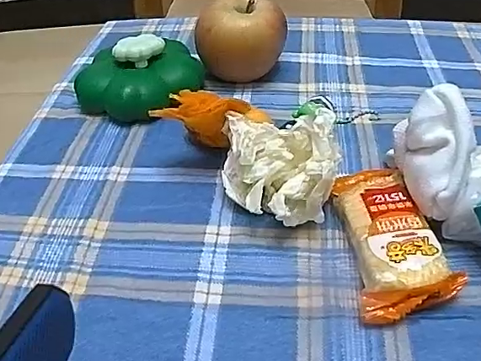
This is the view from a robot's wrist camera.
After turning the image 90 degrees clockwise, is the apple below or above the orange snack wrapper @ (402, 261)? Above.
Trimming a strip off just one side edge, which side, left or right, would you crop to cut out the apple but keep the orange snack wrapper? Left.
If a fog effect that thickens with distance were added to this image, which of the orange snack wrapper or the apple would stay more clearly visible? The orange snack wrapper.
